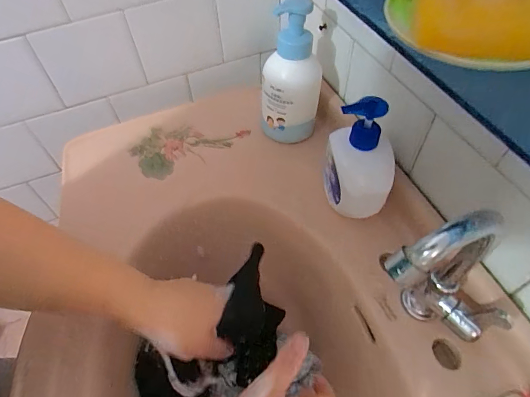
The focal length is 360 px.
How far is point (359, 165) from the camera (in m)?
0.381
